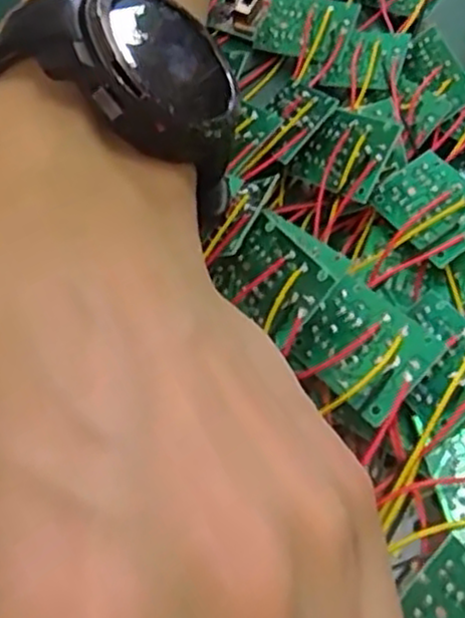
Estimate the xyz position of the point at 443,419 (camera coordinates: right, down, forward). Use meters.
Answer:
(0.050, 0.025, 0.177)

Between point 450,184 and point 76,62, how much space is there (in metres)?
0.114

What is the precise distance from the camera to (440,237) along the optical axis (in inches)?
8.06

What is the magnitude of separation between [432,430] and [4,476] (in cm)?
10.0

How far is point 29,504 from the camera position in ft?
0.376

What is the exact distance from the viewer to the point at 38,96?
0.535 ft

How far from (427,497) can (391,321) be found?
41 millimetres

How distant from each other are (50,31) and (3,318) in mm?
70

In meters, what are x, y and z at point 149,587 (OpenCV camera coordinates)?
(-0.011, 0.037, 0.110)

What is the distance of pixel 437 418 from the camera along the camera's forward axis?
0.177 metres

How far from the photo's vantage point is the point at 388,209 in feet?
0.707

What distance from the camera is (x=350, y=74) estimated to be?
0.248 m

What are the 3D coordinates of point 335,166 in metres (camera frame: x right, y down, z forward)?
(0.032, -0.044, 0.220)

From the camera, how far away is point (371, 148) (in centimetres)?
21.3

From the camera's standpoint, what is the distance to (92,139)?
16.2cm

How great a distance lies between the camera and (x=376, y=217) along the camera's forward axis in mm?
223
